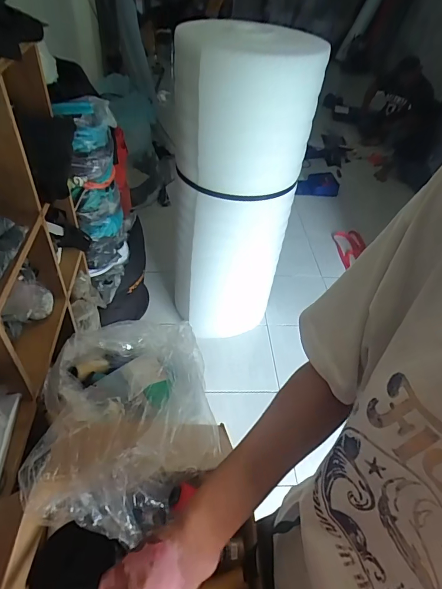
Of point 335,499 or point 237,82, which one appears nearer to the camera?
point 335,499

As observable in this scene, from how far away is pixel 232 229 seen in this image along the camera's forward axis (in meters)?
1.442

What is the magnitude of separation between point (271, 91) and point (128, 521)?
1.210m

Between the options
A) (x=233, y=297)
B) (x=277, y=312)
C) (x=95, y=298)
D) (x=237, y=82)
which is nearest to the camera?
(x=237, y=82)

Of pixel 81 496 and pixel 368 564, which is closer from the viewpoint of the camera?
pixel 368 564

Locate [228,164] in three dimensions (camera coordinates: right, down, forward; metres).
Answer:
(0.028, -0.487, 1.426)

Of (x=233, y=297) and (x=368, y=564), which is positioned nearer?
(x=368, y=564)

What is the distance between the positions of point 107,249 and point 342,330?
51.02 inches

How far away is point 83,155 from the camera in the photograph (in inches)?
46.95

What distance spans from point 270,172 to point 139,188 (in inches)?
54.20

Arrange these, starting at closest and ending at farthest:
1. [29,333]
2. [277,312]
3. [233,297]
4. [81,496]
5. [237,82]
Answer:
[81,496] < [29,333] < [237,82] < [233,297] < [277,312]

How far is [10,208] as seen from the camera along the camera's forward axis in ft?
3.055

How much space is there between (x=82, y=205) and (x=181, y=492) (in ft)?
3.332

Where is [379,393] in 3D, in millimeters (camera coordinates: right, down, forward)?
(122, 76, 293)

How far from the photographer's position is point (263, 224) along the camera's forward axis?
4.927 ft

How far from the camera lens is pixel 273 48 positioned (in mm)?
1082

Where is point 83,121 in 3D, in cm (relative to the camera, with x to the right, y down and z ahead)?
(-40.1, -50.4, 110.9)

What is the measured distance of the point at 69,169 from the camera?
1.187 metres

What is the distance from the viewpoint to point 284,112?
1299 mm

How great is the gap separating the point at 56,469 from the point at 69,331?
0.578 m

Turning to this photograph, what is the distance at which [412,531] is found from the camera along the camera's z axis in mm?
275

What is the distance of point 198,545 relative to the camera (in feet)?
1.070

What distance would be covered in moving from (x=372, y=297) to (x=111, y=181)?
122.5 cm
